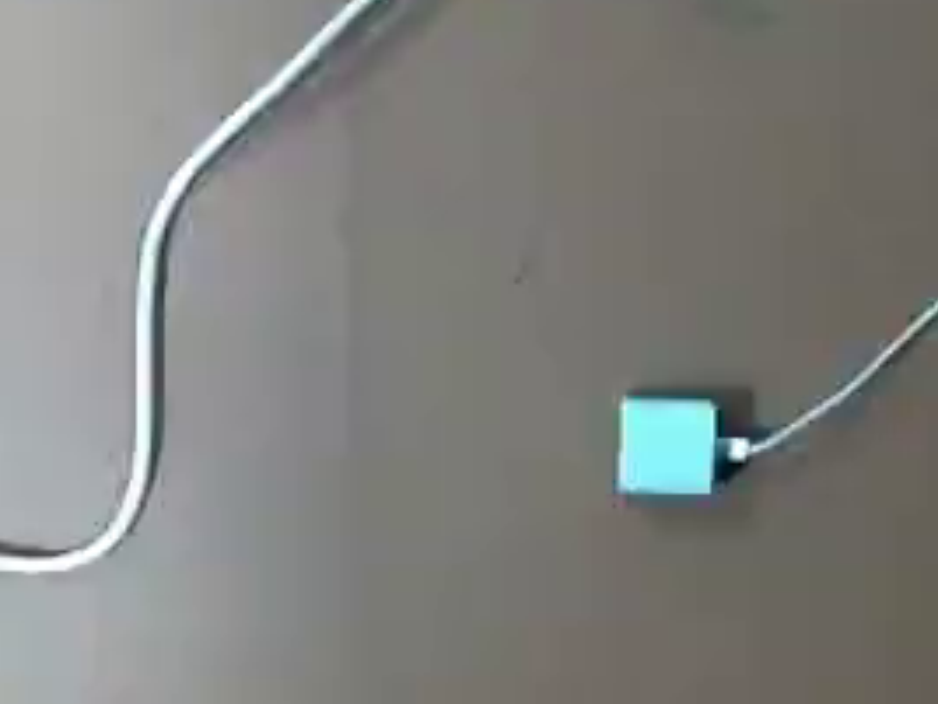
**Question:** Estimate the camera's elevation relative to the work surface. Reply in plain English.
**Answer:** The camera is at 63.0 cm.

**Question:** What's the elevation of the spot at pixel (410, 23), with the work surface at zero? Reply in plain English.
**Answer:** It's 0.0 cm up.

